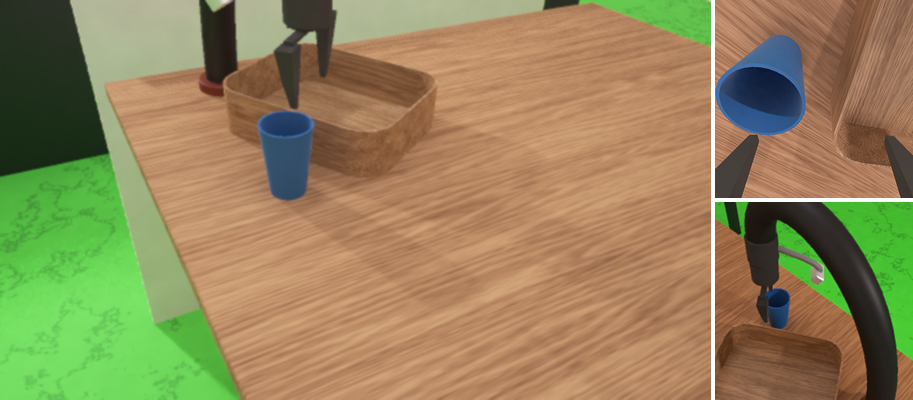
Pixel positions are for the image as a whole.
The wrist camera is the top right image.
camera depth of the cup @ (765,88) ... 8.9 inches
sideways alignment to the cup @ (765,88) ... 2.6 inches to the left
